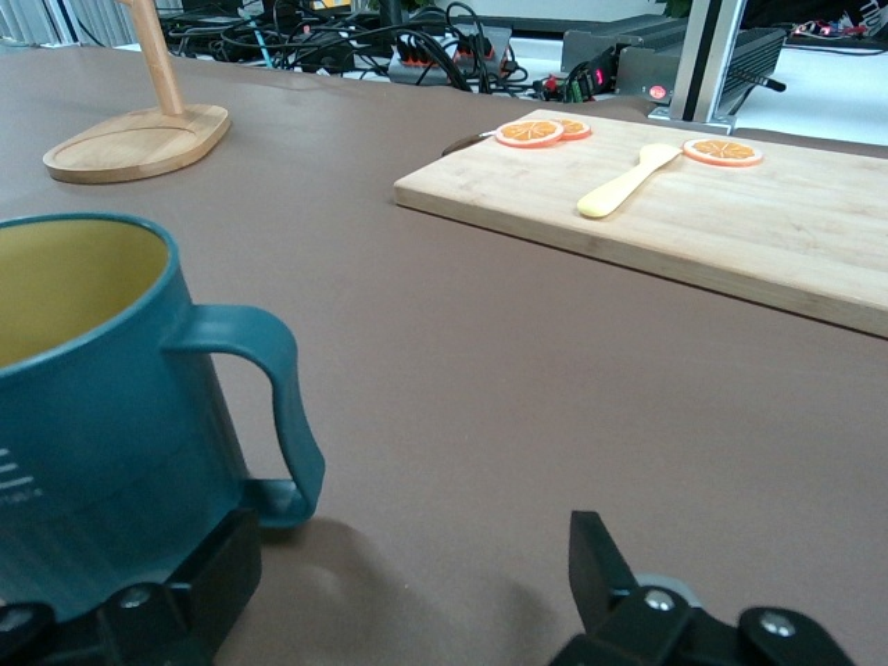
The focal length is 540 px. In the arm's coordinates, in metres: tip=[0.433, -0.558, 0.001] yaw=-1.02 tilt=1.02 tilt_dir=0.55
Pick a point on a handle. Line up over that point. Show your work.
Handle: pixel (244, 332)
Spot straight below the gripper: (416, 564)
Offset right in the picture: about -0.038 m
Offset up in the picture: about 0.013 m
Picture right, in the arm's axes = (cos(yaw), sin(yaw)) = (cos(-1.02), sin(-1.02)) = (0.523, -0.852)
Picture up, in the arm's axes = (-sin(yaw), cos(yaw)) = (0.852, 0.523)
Move = offset right * picture right + offset up * picture up = -0.038 * (0.523, -0.852) + 0.013 * (0.852, 0.523) = (-0.009, 0.039) m
Goal = tip + move = (0.433, -0.558) + (-0.009, 0.039) = (0.424, -0.519) m
Length of the move = sqrt((-0.009)^2 + 0.039^2) = 0.040 m
Lined up already (within 0.02 m)? 0.040 >= 0.02, so no
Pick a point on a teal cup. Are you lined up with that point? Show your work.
Teal cup: pixel (121, 458)
Spot straight below the gripper: (416, 564)
Offset right in the picture: about -0.066 m
Offset up in the picture: about -0.010 m, ignoring height (the point only appears above the landing spot because of the viewpoint)
Picture right, in the arm's axes = (cos(yaw), sin(yaw)) = (cos(-1.02), sin(-1.02)) = (0.523, -0.852)
Picture up, in the arm's axes = (-sin(yaw), cos(yaw)) = (0.852, 0.523)
Move = offset right * picture right + offset up * picture up = -0.066 * (0.523, -0.852) + (-0.010) * (0.852, 0.523) = (-0.043, 0.051) m
Goal = tip + move = (0.433, -0.558) + (-0.043, 0.051) = (0.390, -0.507) m
Length of the move = sqrt((-0.043)^2 + 0.051^2) = 0.067 m
Lined up (within 0.02 m)? 0.067 >= 0.02, so no
